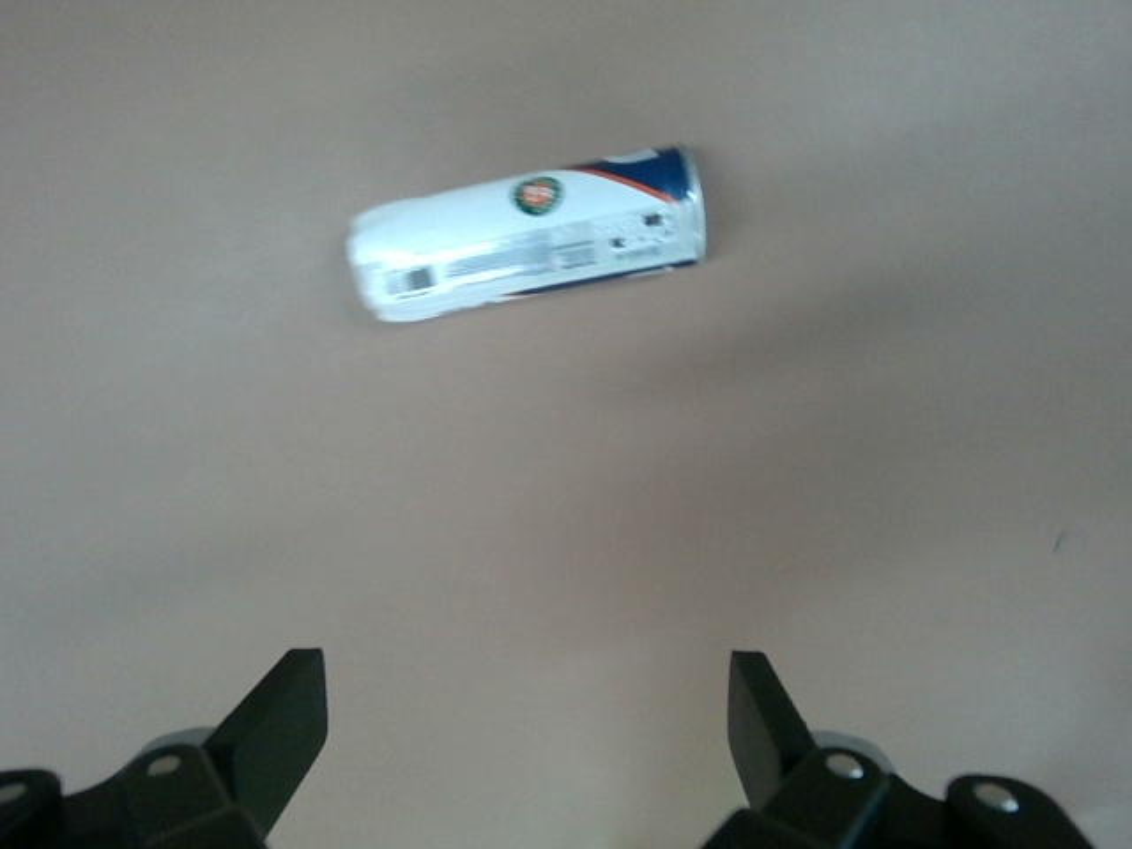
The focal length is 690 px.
Width-wise, the can at x=614, y=216 comes in at 7 centimetres.
Physically, the can at x=614, y=216 is about 21 centimetres in length.
